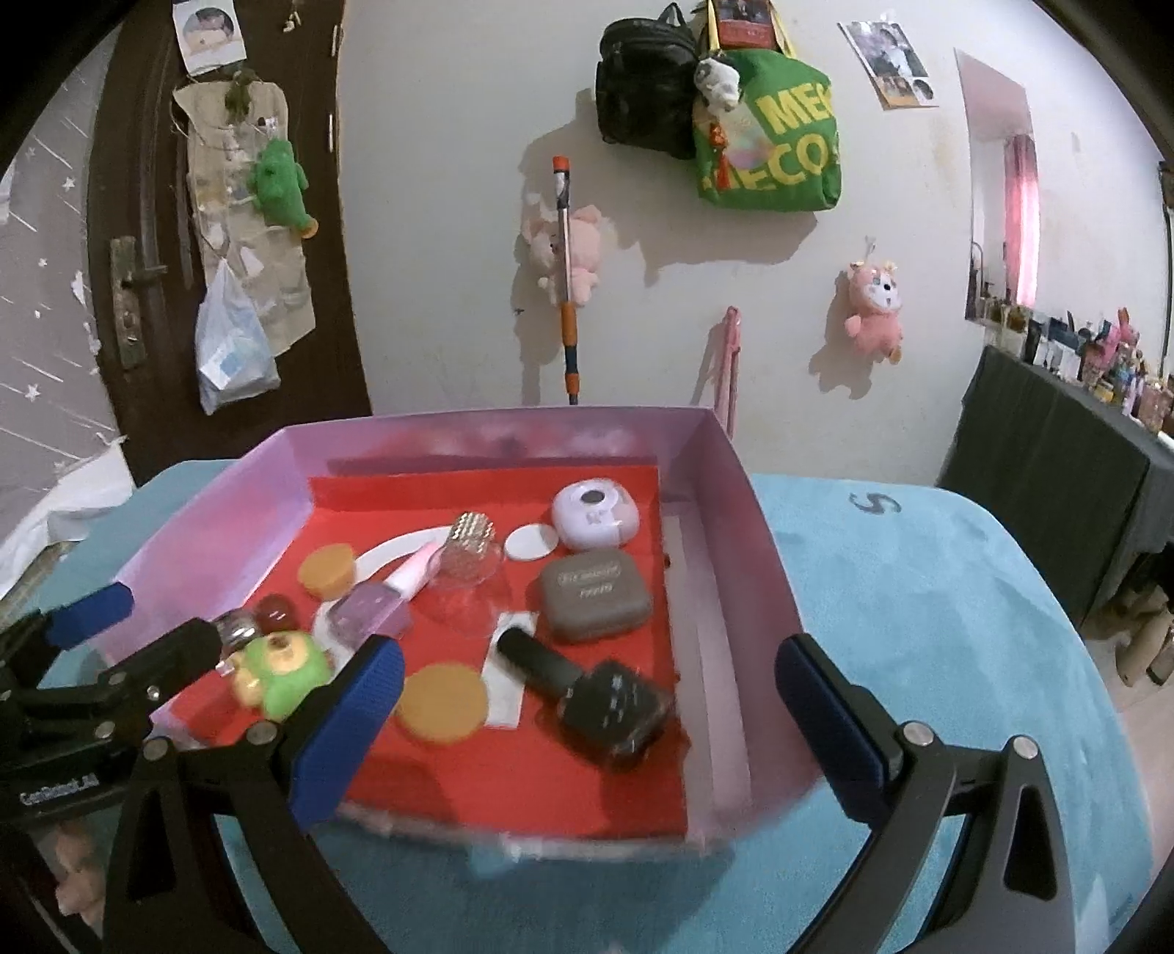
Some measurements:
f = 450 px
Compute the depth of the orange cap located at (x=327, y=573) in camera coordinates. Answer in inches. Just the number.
8.9
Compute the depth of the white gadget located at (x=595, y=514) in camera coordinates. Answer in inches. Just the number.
9.6
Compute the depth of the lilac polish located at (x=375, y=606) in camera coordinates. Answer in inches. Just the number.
7.8
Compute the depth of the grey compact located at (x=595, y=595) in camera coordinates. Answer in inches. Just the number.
7.9
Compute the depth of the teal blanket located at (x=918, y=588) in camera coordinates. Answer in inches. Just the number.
8.4
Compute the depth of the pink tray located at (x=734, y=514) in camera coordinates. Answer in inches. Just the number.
7.9
